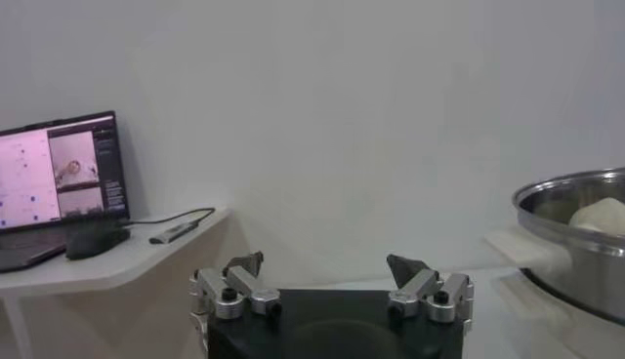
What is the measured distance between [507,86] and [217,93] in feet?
1.942

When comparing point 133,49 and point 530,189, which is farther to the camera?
point 133,49

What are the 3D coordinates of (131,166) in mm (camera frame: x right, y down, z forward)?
(-434, -34, 758)

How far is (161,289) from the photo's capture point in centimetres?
79.6

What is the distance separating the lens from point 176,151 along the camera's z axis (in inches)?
28.97

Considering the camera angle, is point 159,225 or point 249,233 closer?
point 159,225

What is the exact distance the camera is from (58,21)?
0.736m

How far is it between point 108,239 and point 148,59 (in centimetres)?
41.3

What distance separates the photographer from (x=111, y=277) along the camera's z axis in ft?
1.342

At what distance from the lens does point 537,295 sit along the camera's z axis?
32.3cm

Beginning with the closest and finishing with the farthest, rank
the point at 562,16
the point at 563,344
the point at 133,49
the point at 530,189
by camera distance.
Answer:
the point at 563,344 → the point at 530,189 → the point at 562,16 → the point at 133,49

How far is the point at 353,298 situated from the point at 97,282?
389 millimetres

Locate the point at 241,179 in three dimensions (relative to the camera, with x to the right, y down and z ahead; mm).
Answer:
(-162, -4, 720)

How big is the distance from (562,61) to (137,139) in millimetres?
901

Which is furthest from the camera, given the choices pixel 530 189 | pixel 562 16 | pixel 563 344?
pixel 562 16

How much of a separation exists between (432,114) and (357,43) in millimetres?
207

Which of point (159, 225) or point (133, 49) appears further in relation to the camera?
point (133, 49)

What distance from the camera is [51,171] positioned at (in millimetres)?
751

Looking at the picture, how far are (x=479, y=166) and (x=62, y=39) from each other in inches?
38.23

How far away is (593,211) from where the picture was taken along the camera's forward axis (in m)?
0.383

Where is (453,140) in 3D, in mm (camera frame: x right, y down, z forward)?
(280, -80, 643)

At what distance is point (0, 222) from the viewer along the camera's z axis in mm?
771

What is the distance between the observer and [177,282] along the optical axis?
0.786 m
